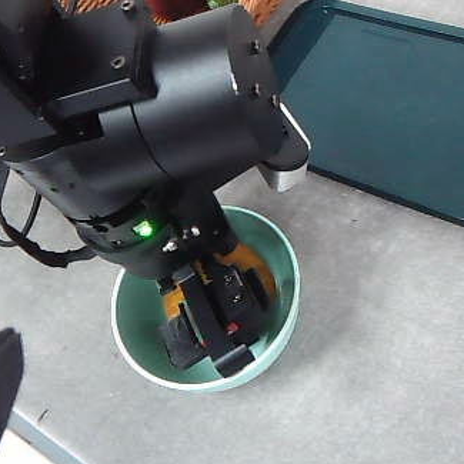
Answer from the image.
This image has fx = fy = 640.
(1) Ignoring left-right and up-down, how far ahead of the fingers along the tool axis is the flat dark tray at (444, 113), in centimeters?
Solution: 36.4
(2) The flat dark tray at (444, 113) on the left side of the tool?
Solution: no
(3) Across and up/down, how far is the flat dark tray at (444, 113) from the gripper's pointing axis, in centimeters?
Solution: right 13.8, then down 4.7
